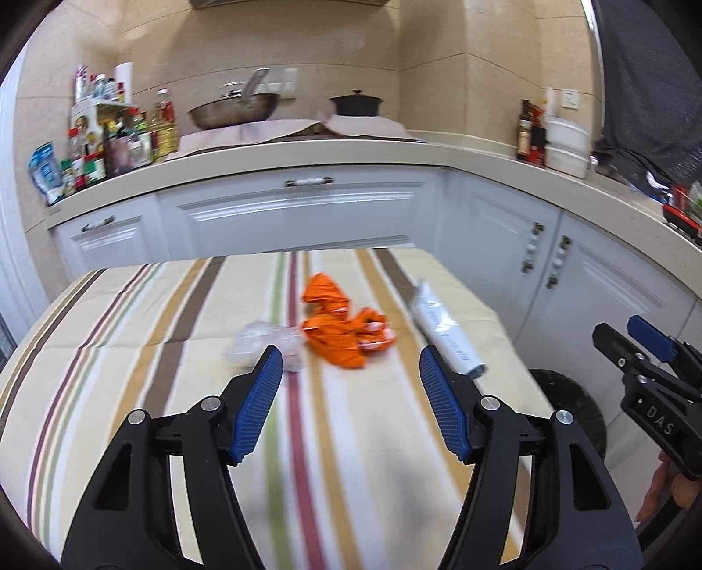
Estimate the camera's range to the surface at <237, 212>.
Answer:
Somewhere near 0.599 m.
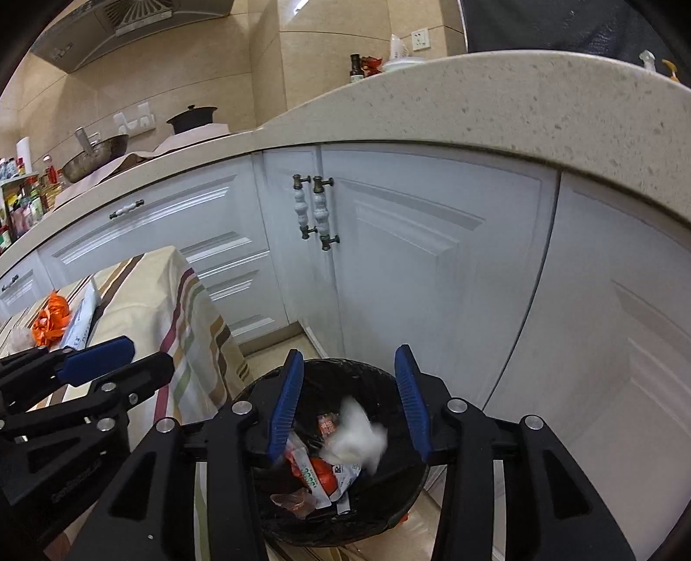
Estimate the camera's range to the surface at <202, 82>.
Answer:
Somewhere near 0.831 m.
